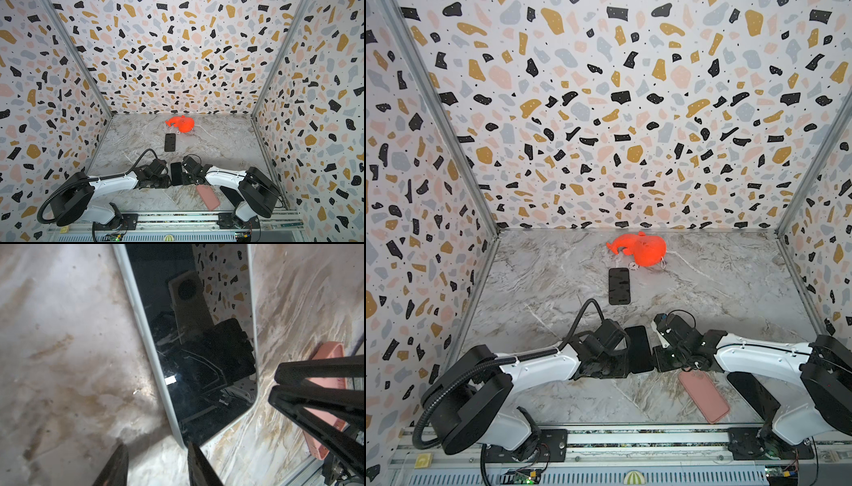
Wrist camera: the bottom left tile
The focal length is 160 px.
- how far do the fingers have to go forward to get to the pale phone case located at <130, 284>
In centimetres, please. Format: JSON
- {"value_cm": 2.2}
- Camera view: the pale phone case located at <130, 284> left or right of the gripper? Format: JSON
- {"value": "left"}
